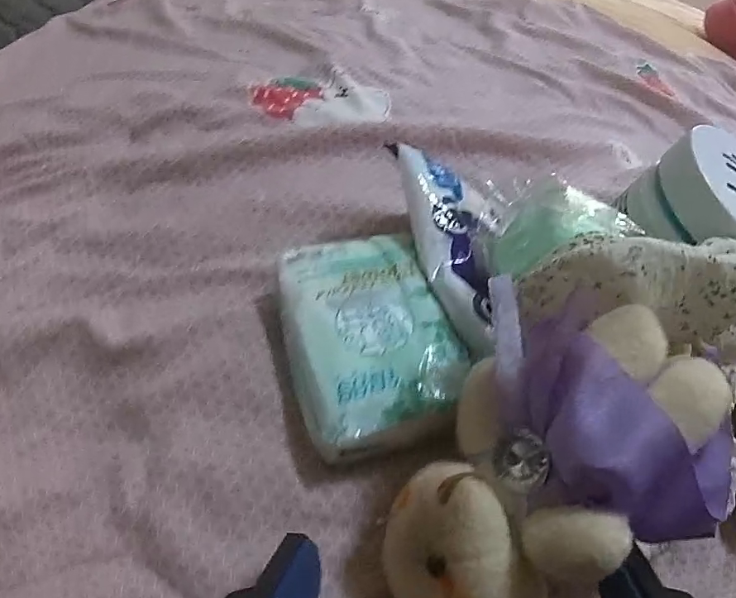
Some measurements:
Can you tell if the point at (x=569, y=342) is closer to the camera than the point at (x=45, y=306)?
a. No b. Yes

b

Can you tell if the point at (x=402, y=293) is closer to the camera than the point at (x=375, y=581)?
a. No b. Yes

a

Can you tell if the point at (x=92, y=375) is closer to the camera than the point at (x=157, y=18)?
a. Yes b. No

a

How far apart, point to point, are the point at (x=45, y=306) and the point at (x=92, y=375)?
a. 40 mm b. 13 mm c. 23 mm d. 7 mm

a

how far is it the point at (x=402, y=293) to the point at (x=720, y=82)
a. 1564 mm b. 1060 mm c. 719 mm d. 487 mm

c

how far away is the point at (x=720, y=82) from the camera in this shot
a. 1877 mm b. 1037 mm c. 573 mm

c

